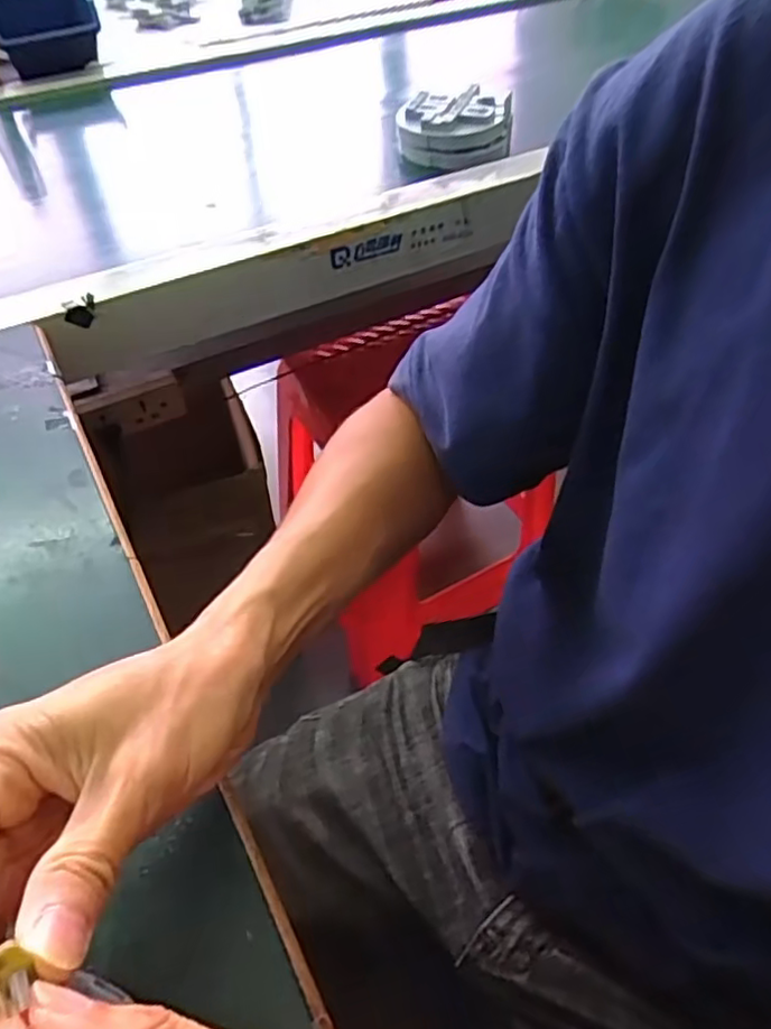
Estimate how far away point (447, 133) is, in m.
0.65
